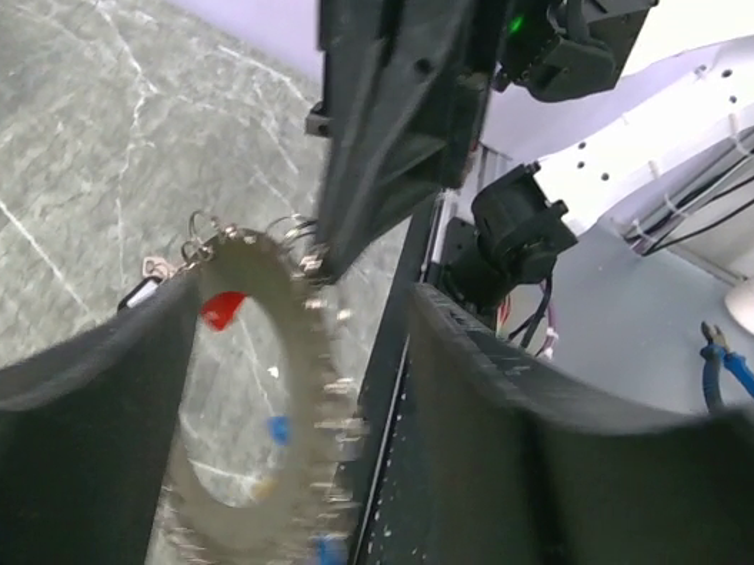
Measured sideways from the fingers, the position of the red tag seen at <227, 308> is 3.2 centimetres to the left.
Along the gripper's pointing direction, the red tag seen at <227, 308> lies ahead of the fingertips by 3.3 centimetres.
